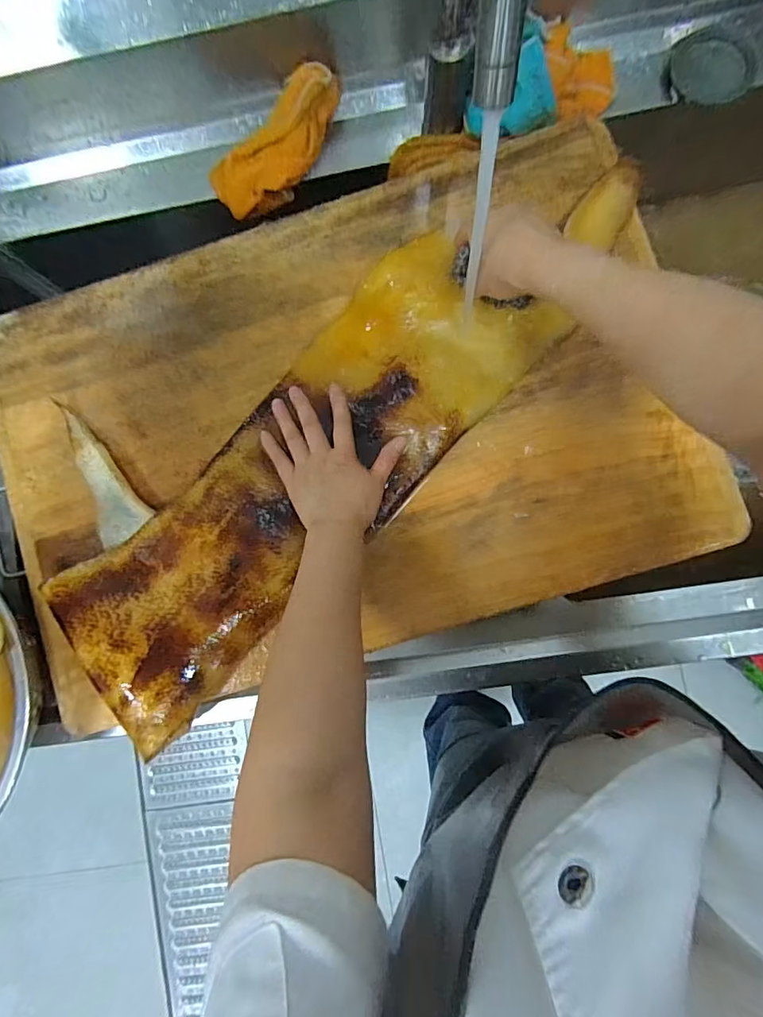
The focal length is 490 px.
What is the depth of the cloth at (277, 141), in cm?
52.8
